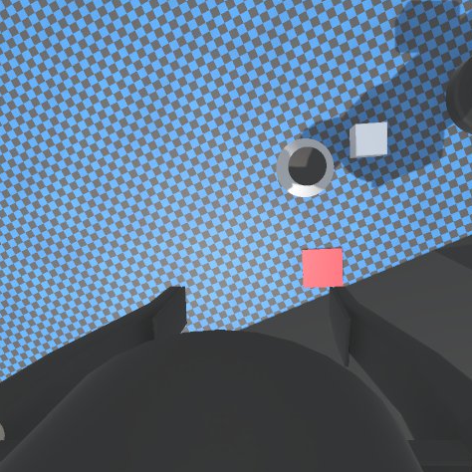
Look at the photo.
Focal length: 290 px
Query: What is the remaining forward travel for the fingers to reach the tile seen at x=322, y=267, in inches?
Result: 8.2 in
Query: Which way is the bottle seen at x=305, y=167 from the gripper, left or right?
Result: right
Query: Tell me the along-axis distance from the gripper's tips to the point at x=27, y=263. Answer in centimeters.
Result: 23.0 cm
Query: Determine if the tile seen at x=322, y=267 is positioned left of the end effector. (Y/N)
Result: N
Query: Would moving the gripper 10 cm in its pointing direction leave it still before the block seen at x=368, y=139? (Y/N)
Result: Y
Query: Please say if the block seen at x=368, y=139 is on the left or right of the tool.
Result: right
